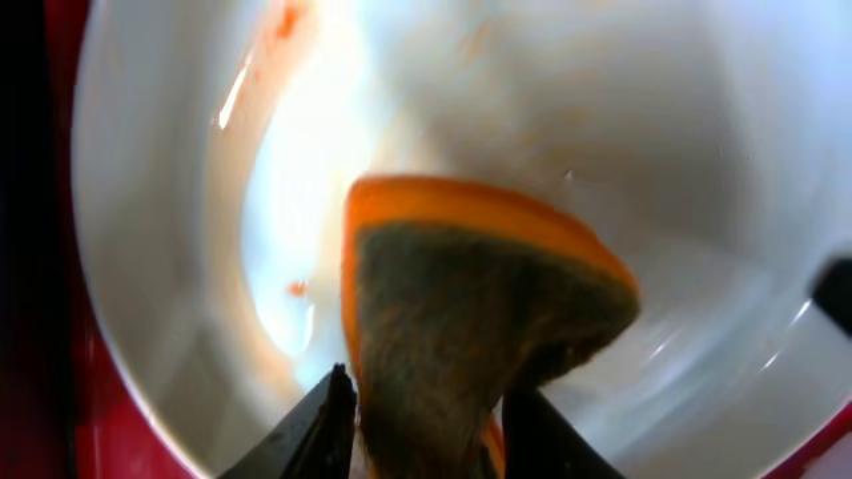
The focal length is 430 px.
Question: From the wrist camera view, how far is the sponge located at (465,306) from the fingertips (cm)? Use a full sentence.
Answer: The gap from the gripper tips to the sponge located at (465,306) is around 2.2 cm.

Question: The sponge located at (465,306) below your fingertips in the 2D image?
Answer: No.

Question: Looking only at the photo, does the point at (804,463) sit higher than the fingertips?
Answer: No.

